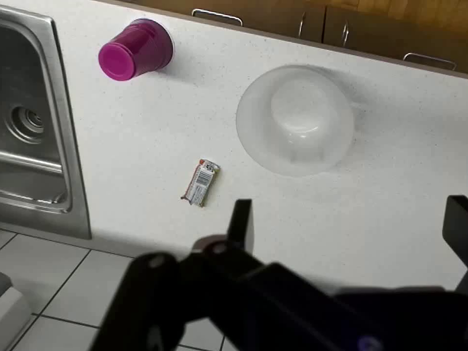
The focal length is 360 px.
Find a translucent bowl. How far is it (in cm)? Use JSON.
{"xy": [295, 118], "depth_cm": 68.2}
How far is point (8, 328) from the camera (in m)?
0.715
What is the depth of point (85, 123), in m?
0.742
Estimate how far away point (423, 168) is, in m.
0.708
